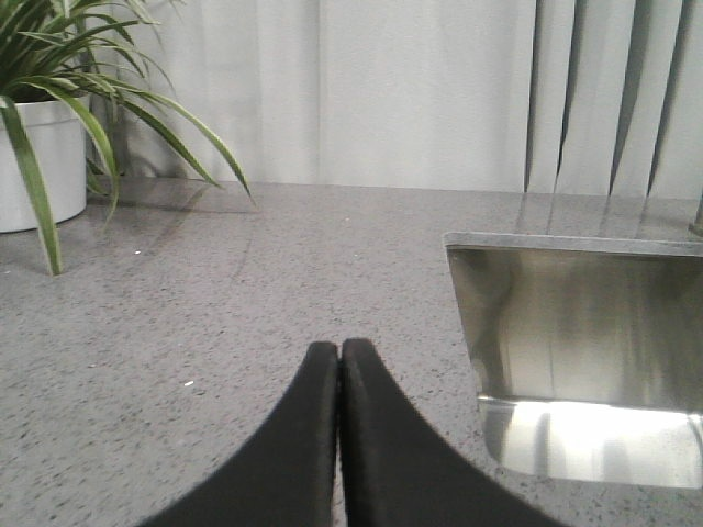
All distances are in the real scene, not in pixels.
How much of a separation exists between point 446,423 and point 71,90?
437mm

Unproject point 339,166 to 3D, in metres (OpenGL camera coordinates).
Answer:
(0.003, 0.102, -0.755)

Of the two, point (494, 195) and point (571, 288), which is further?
point (494, 195)

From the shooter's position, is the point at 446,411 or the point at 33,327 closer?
the point at 446,411

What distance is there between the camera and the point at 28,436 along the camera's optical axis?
281mm

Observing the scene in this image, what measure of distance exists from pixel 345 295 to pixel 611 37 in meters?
0.488

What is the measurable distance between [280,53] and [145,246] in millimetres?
328

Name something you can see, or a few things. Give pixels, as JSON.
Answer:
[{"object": "white pot", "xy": [44, 165]}]

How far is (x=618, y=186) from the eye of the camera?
0.727 metres

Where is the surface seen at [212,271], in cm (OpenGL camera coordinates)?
(-11.0, -2.8, -47.9)

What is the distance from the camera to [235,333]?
0.382 metres

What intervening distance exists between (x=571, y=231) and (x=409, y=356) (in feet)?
1.097

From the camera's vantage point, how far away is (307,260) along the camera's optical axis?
50.9cm

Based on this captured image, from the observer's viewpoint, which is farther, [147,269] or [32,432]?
[147,269]

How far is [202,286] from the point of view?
1.481ft

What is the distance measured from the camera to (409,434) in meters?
0.080

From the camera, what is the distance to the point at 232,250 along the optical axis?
20.82 inches

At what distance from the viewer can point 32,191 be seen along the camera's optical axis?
1.491 ft
